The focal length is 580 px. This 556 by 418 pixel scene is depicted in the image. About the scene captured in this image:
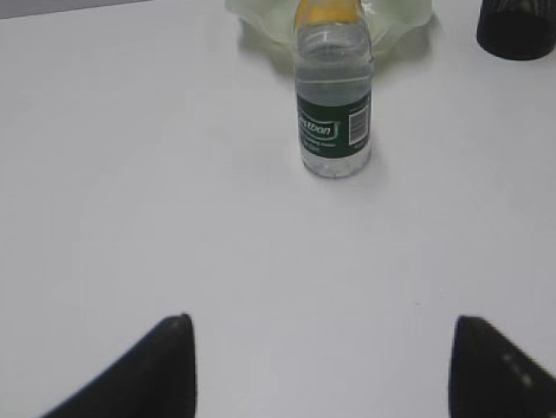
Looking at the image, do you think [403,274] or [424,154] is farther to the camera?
[424,154]

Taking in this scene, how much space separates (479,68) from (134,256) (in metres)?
0.368

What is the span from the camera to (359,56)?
0.399 meters

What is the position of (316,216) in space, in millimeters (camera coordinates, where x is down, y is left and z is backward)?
(6, -30, -454)

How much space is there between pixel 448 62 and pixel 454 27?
61 millimetres

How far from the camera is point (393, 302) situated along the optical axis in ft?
1.307

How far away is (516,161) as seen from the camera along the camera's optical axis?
47.4 centimetres

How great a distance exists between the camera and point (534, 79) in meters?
0.540

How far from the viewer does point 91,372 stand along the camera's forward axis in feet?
1.263

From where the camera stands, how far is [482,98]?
1.734 ft

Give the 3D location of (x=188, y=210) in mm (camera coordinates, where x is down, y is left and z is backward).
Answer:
(1, 71, -469)

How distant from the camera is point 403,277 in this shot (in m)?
0.411

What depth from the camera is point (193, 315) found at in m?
0.406

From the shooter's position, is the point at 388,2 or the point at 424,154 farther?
the point at 388,2

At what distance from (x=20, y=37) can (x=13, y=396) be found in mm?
423

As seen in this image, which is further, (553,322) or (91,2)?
(91,2)

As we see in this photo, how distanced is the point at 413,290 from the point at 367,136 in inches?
5.14
